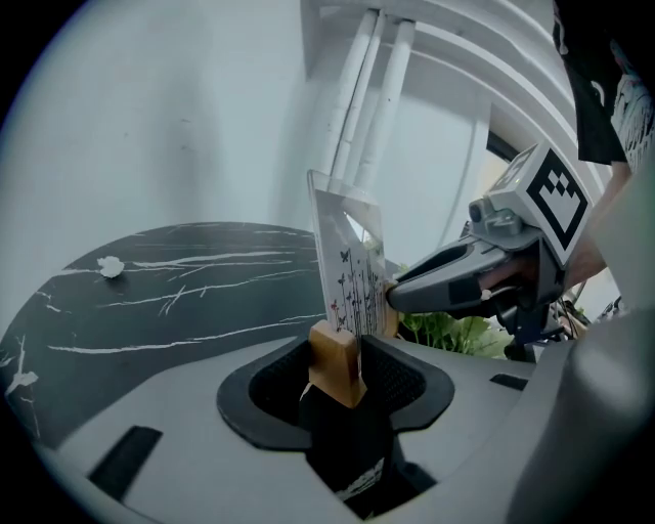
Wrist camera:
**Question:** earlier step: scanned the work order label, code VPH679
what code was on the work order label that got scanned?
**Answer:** the code on the work order label was VPH679.

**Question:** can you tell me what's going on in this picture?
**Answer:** a gripper is holding a clear panel with a plant design and a wooden block at its base, next to a dark marbled table, while another hand-held gripper reaches in from the right.

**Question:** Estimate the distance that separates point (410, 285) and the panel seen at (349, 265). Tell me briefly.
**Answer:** Around 5.4 centimeters, point to point.

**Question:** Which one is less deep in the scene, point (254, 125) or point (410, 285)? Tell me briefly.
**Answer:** Point (410, 285).

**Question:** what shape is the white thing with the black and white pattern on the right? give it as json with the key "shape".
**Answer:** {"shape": "cube"}

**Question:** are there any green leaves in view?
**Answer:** yes, there are some green leaves behind the grippers.

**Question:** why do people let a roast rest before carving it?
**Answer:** resting lets the juices settle back into the meat so less runs out when it's cut.

